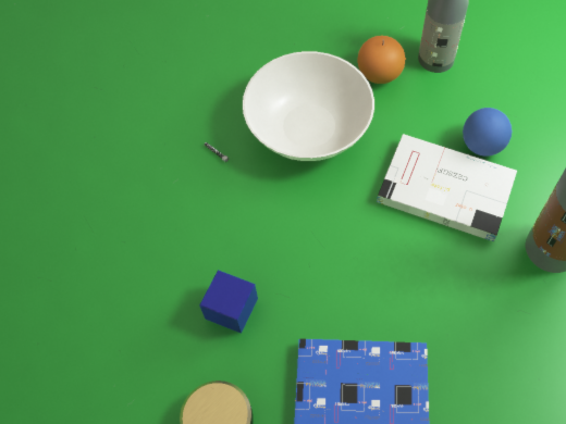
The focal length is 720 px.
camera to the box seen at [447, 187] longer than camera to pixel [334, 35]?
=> No
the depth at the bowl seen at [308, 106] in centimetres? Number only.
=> 111.1
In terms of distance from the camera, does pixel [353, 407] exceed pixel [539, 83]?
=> No
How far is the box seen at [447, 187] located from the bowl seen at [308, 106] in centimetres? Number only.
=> 25.4
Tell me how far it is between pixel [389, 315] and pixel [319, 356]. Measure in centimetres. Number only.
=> 11.2
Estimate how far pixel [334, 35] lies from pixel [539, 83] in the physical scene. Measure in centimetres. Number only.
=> 33.8
